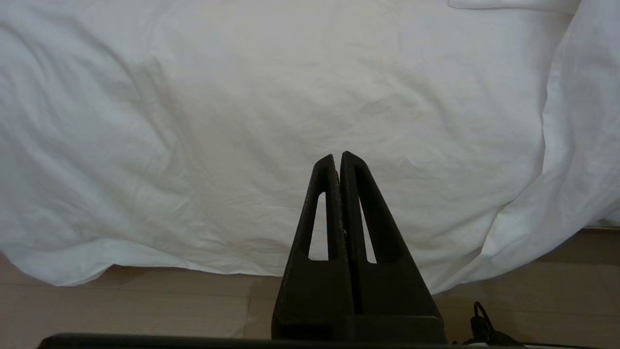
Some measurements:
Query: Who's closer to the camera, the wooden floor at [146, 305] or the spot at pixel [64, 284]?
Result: the spot at pixel [64, 284]
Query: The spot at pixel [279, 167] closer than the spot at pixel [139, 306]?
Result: yes
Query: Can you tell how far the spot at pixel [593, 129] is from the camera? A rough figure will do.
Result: approximately 0.33m
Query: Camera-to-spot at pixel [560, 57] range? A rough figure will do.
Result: approximately 0.35m
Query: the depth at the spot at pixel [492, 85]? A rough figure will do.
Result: approximately 0.37m
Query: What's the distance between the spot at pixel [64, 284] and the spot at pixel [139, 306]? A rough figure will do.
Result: approximately 0.22m
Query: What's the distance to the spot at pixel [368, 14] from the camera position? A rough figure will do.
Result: approximately 0.40m
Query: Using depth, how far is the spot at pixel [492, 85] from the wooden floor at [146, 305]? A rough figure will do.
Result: approximately 0.85m
